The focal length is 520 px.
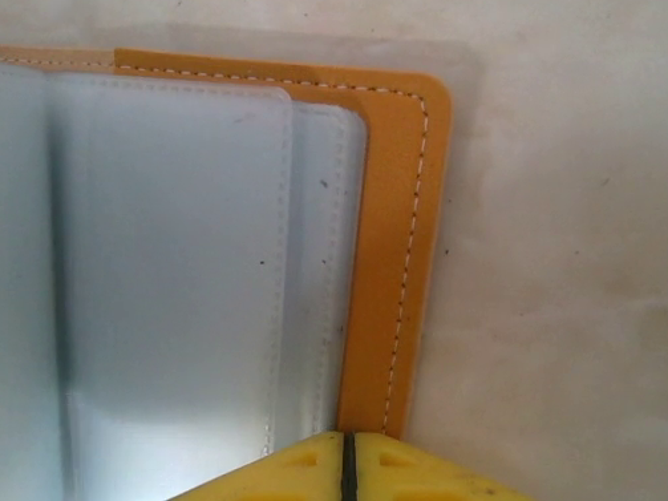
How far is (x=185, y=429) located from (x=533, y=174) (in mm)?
73

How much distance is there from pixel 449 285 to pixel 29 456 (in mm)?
82

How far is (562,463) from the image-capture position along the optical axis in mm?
83

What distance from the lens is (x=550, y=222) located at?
79 millimetres

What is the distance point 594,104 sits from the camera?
0.074 meters

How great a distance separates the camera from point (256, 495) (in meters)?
0.070

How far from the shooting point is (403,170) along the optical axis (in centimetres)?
8.0

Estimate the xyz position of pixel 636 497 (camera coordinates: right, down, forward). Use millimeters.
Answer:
(48, 39, 80)

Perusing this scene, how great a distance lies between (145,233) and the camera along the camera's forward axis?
8.7 centimetres

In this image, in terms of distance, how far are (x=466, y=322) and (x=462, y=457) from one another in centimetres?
2.4

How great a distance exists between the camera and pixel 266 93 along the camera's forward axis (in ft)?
0.258

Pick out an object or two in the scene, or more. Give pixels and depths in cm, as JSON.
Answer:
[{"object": "card holder", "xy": [391, 257], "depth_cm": 8.3}]

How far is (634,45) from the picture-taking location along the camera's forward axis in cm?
7.1

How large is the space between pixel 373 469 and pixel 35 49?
102 millimetres

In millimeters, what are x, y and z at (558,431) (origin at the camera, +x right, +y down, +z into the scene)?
(36, 29, 83)

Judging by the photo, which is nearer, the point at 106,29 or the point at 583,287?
the point at 583,287
